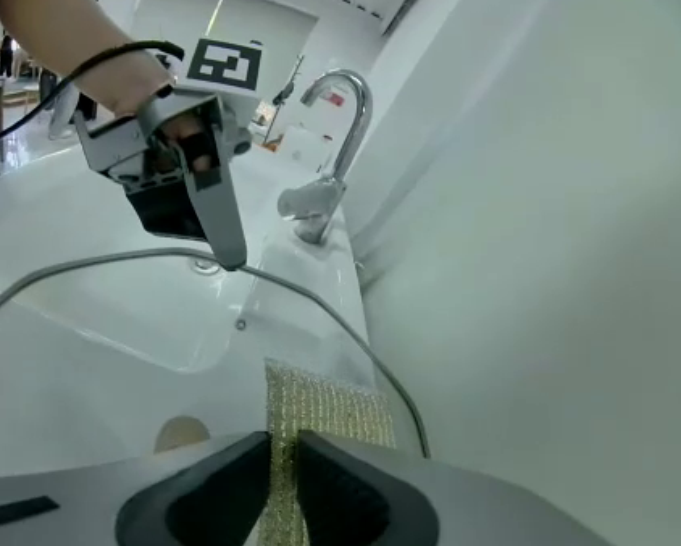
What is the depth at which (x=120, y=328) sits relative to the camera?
0.765ft

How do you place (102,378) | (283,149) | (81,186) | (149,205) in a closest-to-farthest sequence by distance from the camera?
(102,378), (149,205), (81,186), (283,149)

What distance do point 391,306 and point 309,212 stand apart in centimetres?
22.3

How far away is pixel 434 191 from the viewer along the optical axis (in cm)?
51.0

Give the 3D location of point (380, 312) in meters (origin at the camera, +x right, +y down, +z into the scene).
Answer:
(0.076, 0.073, 0.464)

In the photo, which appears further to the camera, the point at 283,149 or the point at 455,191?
the point at 283,149

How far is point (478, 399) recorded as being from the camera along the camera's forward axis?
0.729 ft

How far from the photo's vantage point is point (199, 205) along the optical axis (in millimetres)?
158

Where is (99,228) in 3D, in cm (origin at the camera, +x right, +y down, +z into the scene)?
(-42.6, -10.1, 31.1)

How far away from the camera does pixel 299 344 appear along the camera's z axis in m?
0.230

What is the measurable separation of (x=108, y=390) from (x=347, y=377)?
7.43 inches

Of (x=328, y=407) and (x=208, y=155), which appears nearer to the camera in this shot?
(x=328, y=407)

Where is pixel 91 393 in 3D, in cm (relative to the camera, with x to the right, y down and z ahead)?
(-16.4, 7.7, 9.6)

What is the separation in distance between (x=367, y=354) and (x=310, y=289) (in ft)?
0.403

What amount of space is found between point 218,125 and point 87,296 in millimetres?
312

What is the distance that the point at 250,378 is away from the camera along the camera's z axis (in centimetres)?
17.9

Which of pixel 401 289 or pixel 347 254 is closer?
pixel 347 254

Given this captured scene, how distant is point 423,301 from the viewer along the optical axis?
0.380m

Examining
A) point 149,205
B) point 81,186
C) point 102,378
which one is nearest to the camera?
point 102,378

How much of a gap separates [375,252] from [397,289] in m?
0.177

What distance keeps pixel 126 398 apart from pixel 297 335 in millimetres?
164

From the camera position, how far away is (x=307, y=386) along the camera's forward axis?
0.405 feet

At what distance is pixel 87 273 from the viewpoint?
25.4cm
